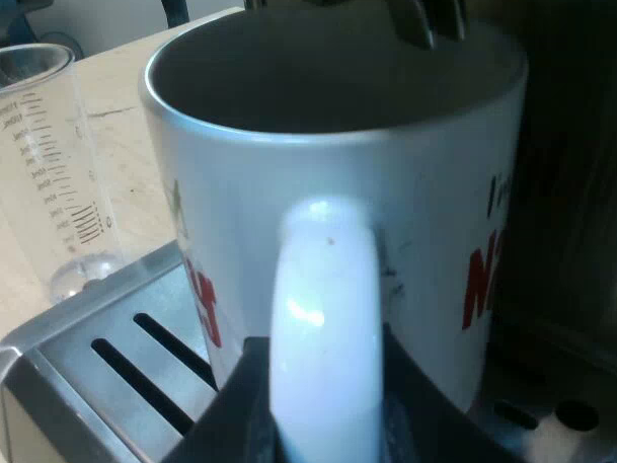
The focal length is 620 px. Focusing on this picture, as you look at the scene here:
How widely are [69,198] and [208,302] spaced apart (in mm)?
157

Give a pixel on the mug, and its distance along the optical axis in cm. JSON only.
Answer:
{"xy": [409, 208], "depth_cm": 11.6}

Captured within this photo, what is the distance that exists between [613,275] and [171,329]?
0.431ft

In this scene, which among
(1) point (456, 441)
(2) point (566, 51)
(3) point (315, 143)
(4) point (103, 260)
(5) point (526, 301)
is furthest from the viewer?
(4) point (103, 260)

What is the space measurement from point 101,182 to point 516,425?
8.26 inches

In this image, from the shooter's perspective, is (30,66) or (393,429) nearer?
(393,429)

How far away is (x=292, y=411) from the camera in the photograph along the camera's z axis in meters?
0.086

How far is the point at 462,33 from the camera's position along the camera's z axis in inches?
4.59

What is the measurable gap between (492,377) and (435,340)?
0.150 ft

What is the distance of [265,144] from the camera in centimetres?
11.7

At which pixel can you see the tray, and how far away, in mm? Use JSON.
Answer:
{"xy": [116, 362], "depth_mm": 190}

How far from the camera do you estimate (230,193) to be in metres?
0.123

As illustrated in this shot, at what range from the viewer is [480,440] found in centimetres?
7.5

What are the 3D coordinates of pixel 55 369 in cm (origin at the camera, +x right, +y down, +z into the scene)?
(-7.8, 4.2, 19.2)

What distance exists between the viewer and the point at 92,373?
0.188 meters

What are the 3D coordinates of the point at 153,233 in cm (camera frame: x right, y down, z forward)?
(-8.2, 0.1, 33.1)

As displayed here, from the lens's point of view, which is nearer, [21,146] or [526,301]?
[526,301]

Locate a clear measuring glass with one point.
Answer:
(55, 158)

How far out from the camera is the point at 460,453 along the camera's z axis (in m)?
0.071

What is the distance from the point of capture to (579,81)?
148mm
